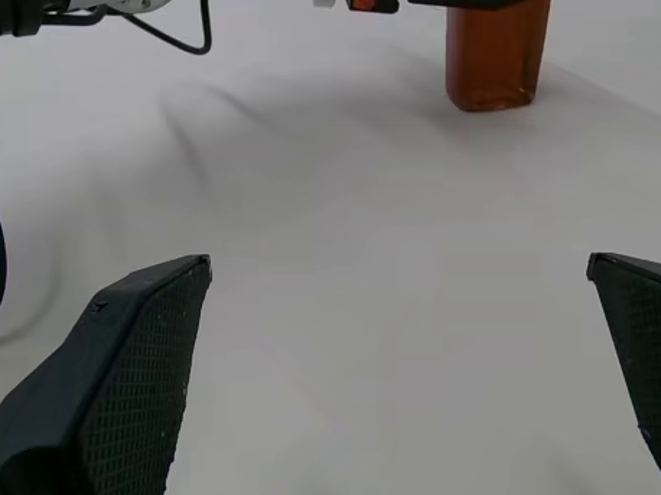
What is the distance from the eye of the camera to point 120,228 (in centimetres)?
29.5

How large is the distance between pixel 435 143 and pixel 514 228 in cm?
8.5

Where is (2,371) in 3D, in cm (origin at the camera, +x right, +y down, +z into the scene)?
(-13.2, 5.0, 23.3)

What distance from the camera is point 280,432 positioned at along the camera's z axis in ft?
0.639

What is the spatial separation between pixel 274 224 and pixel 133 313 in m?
0.212

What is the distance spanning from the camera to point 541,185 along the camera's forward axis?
286 millimetres

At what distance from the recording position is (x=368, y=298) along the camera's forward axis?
9.36 inches

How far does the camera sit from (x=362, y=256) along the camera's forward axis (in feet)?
0.846

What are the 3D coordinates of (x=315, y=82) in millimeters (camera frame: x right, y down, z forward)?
(-11, -117, 400)

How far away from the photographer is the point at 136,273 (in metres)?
0.091

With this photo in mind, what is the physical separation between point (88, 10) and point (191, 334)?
242 mm

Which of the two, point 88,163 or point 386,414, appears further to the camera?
point 88,163

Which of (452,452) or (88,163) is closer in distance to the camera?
(452,452)

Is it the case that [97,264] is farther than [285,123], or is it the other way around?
[285,123]

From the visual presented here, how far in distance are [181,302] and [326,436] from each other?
0.118m

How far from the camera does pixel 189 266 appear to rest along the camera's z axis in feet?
0.318

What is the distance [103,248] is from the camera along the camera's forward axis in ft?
0.933

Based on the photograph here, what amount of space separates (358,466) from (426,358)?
1.91 inches

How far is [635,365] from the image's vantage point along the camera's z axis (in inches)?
3.52

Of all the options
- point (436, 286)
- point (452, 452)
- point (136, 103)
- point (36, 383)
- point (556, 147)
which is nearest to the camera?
point (36, 383)

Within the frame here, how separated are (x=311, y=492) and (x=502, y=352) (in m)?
0.084

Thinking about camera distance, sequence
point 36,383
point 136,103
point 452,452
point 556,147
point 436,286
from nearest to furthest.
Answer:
point 36,383, point 452,452, point 436,286, point 556,147, point 136,103

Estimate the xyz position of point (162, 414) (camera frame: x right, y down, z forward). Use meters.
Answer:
(-0.023, 0.023, 0.081)
